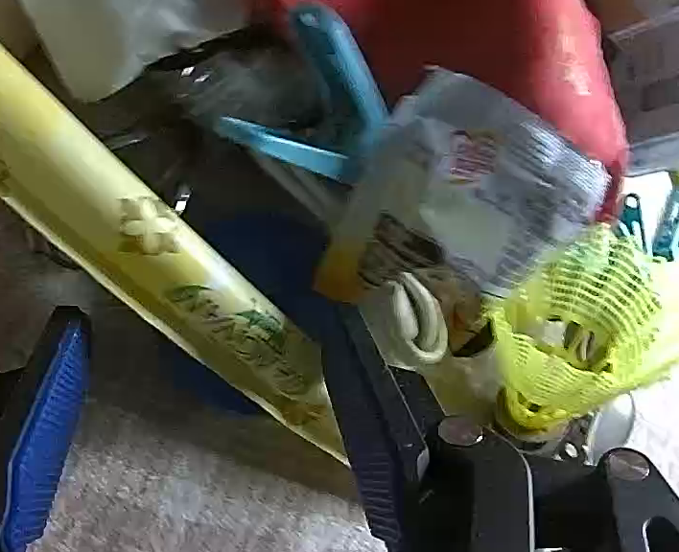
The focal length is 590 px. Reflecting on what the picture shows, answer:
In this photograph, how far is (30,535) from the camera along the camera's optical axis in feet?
0.23

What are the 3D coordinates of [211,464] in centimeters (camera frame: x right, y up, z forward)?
(-3.0, -4.8, 14.1)

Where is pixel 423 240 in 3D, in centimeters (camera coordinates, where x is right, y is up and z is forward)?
(1.6, 0.6, 11.2)

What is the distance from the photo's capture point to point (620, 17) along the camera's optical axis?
23.1cm

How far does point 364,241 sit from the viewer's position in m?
0.11

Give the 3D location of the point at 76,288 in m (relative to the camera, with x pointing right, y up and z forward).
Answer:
(-0.058, -0.004, 0.122)

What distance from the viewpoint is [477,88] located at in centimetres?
10.4

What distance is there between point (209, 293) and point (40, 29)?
0.06 m

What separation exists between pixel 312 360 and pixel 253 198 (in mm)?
42

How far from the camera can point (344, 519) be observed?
16.4 centimetres

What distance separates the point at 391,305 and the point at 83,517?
0.09 meters

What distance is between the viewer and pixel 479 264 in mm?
115

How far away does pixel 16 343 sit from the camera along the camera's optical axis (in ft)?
0.38

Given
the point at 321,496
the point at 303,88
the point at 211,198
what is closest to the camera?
the point at 303,88

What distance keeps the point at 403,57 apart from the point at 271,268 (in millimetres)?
53

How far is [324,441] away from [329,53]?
8.0 centimetres

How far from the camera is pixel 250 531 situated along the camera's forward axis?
147 millimetres

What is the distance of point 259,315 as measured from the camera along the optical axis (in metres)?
0.11

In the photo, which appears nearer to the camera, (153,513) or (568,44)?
(568,44)

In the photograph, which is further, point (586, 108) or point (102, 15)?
point (586, 108)

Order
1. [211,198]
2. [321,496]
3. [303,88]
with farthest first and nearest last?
[321,496] > [211,198] > [303,88]

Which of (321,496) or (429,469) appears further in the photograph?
(321,496)

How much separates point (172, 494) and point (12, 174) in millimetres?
91
